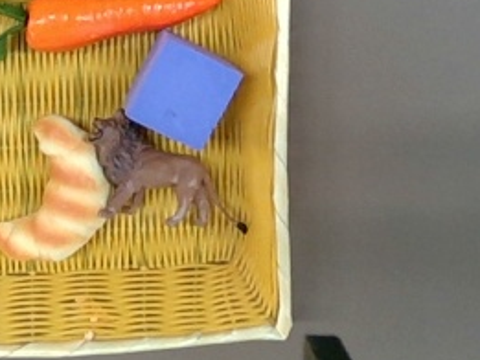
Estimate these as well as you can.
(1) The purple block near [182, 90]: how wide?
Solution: 6.4 cm
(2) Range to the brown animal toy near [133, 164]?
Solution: 52.2 cm
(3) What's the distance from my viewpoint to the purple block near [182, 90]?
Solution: 48.2 cm
